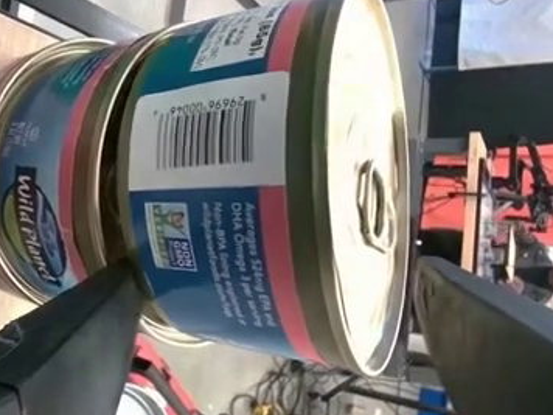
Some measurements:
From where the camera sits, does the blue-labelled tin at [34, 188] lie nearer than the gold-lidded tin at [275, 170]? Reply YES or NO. NO
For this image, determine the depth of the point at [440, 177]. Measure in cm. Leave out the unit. 309.3
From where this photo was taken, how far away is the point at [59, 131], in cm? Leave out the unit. 10.6
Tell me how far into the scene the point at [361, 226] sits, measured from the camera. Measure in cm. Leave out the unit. 10.9
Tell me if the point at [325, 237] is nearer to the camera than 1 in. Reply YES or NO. NO
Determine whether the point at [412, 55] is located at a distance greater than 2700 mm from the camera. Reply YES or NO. YES
